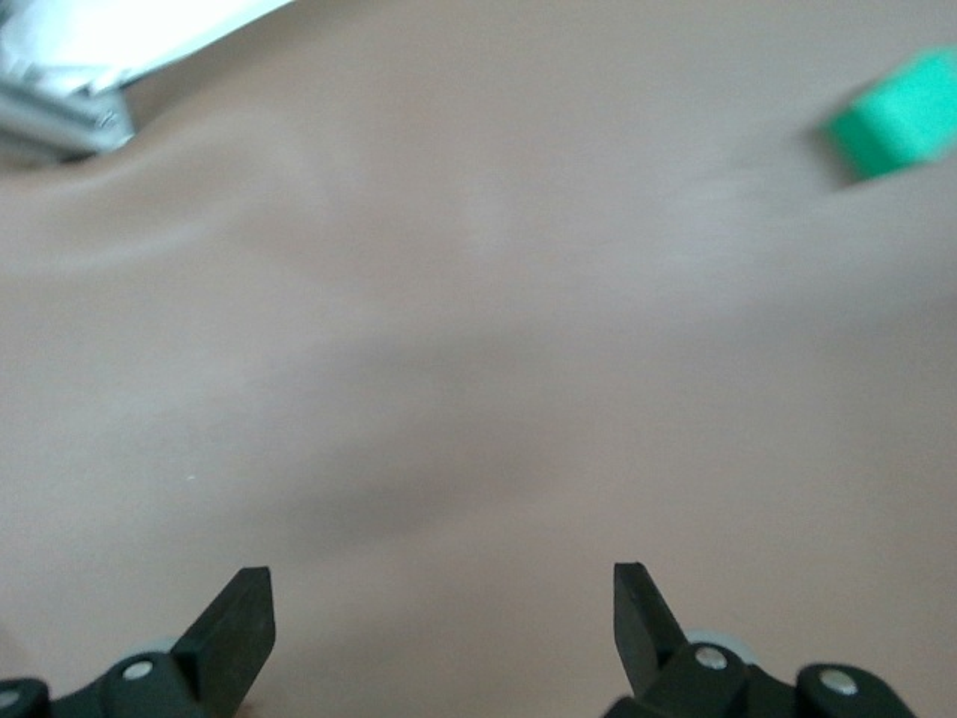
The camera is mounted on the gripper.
Query: How far ahead along the tool axis is the green cube located at [899, 126] from the TCP? Report lengths in metres. Answer in a sentence.
Result: That'd be 0.182 metres.
Query: From the wrist camera, does the green cube located at [899, 126] show up left or right of the gripper? Tell me briefly.
Result: The green cube located at [899, 126]? right.
Query: vertical offset, wrist-cam image, gripper line to the green cube located at [899, 126]
Report lengths in metres. Tell me briefly.
Result: Just 0.174 metres up.
